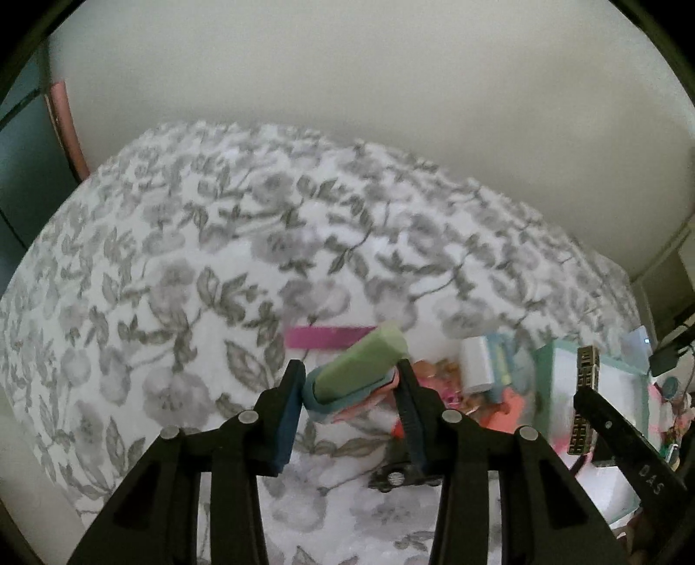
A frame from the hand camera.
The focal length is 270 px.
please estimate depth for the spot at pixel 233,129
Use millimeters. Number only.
425
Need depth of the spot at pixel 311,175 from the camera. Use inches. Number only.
13.9
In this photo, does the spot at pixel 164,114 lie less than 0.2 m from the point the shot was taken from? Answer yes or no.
No
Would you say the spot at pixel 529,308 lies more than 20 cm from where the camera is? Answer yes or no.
Yes
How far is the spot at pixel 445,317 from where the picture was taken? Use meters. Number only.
0.257
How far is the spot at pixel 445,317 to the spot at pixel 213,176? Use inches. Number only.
14.8
